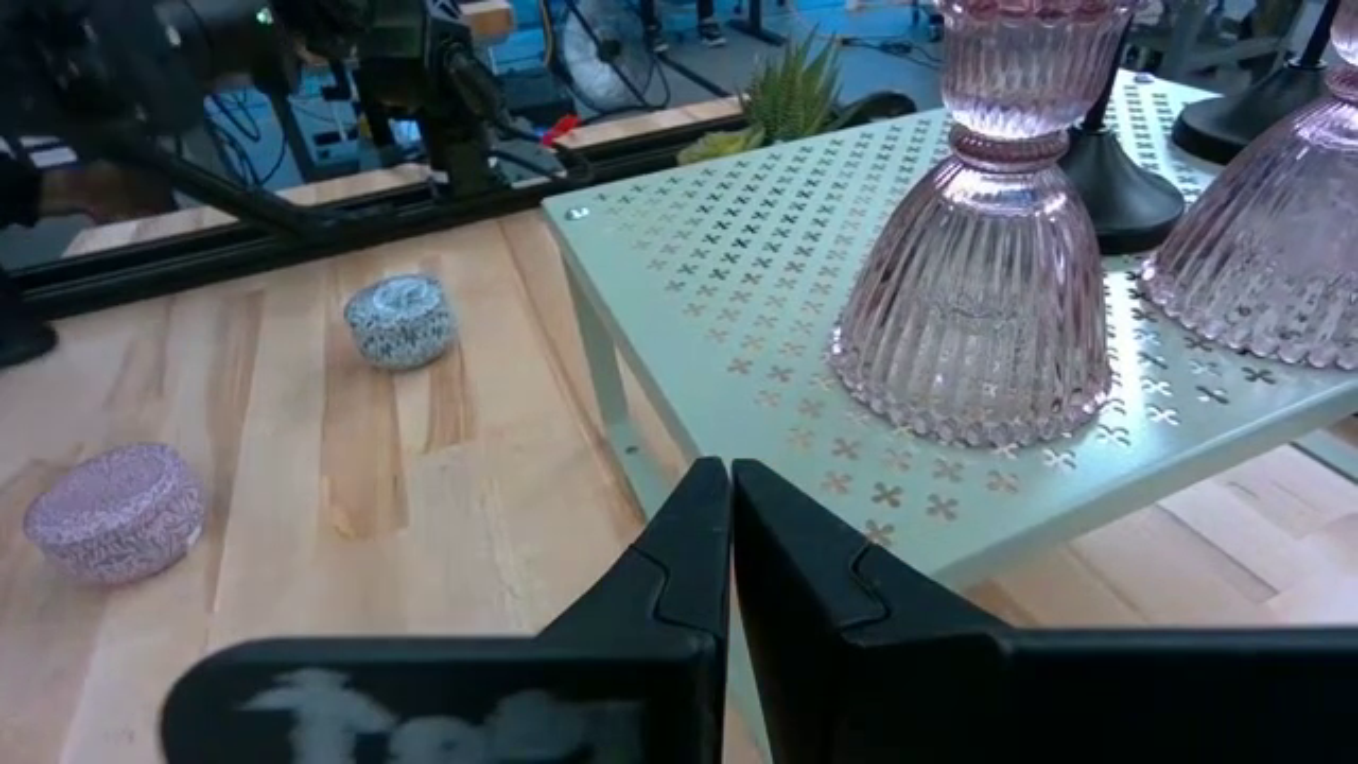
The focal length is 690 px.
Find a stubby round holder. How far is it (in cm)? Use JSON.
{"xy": [115, 521], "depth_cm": 29.8}
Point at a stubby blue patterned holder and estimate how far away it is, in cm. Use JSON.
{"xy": [397, 315], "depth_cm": 41.5}
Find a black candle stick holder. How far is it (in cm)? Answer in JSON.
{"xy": [1219, 124], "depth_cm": 29.0}
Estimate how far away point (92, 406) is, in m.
0.431
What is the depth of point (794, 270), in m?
0.229
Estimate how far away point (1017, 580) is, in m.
0.282
